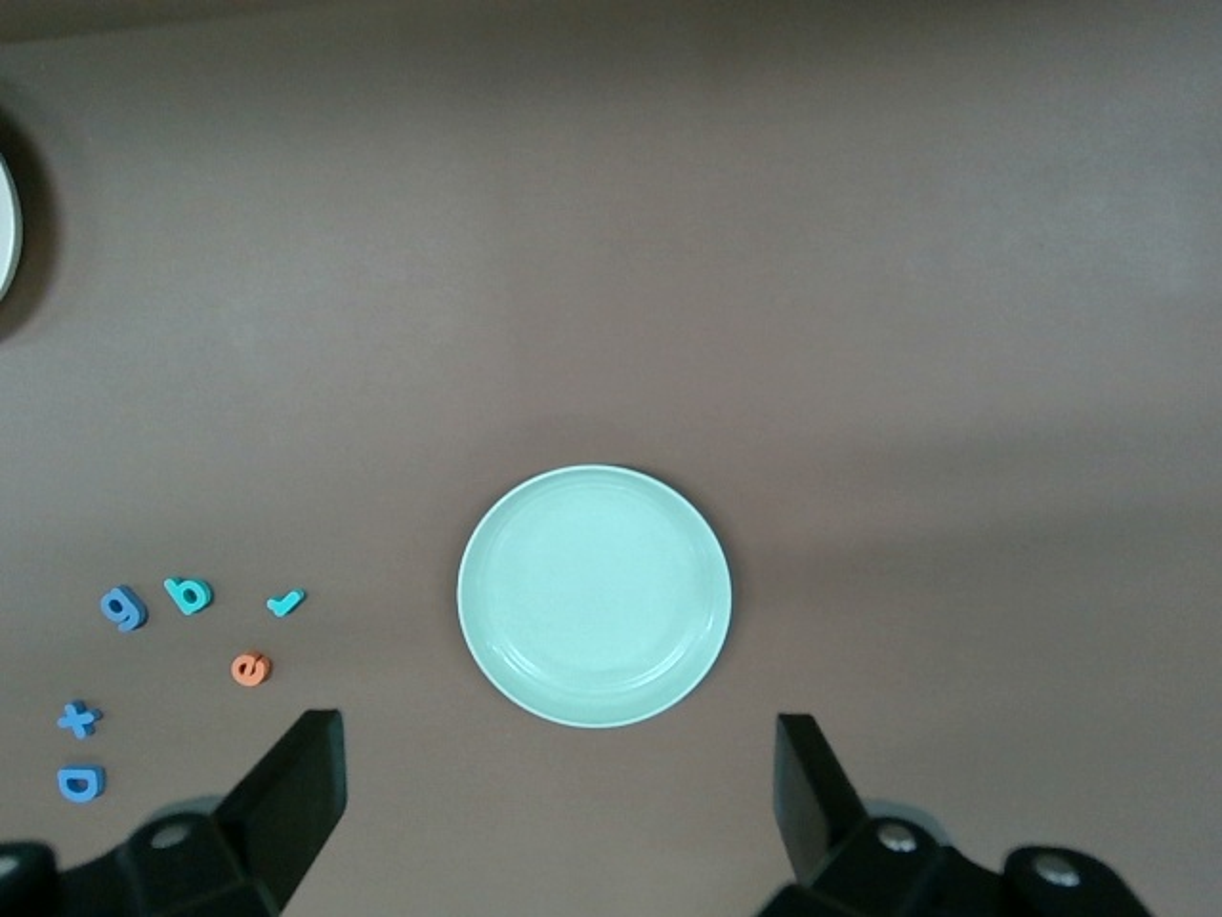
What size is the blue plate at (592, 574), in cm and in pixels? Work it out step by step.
Actual size ~ 19.7 cm
Opposite edges: (459, 597), (730, 597)
Size in pixels = 730 - 459 = 271 px
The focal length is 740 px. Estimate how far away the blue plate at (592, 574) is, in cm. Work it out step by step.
Distance from the camera = focal length * actual size / size in pixels = 740 * 19.7 / 271 = 53.8 cm
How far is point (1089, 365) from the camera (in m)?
0.52
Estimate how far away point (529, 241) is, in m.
0.52
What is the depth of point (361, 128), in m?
0.51
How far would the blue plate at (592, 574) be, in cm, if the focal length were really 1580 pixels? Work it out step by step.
Distance from the camera = focal length * actual size / size in pixels = 1580 * 19.7 / 271 = 114.9 cm
